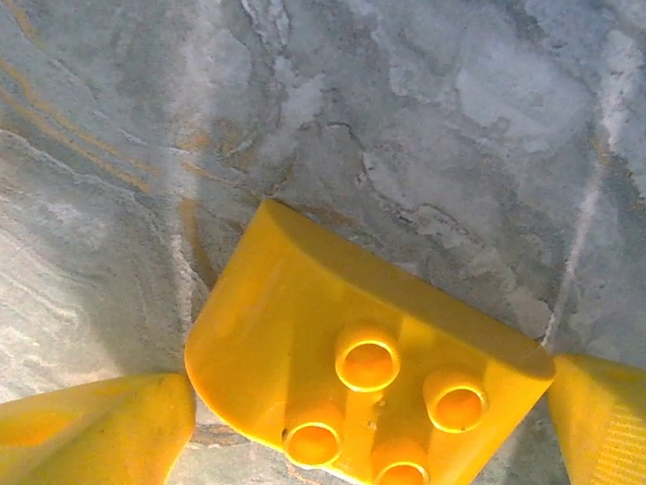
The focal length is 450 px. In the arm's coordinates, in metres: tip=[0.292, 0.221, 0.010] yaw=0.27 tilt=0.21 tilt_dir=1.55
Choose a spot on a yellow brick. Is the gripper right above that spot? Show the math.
Yellow brick: pixel (324, 313)
Where the gripper would land: (364, 378)
Gap right in the image ≈ -0.008 m
Gap up in the image ≈ 0.025 m
Image right, in the arm's axes = (cos(yaw), sin(yaw)) = (cos(0.27), sin(0.27)) = (0.964, 0.267)
Image up, in the arm's axes = (-sin(yaw), cos(yaw)) = (-0.267, 0.964)
Move = gap right × image right + gap up × image up = -0.008 × (0.964, 0.267) + 0.025 × (-0.267, 0.964) = (-0.014, 0.022) m
Target = tip + move = (0.292, 0.221) + (-0.014, 0.022) = (0.278, 0.243) m
Distance to move = √((-0.014)² + 0.022²) = 0.026 m
Lined up (within 0.02 m)? 0.026 ≥ 0.02, so no
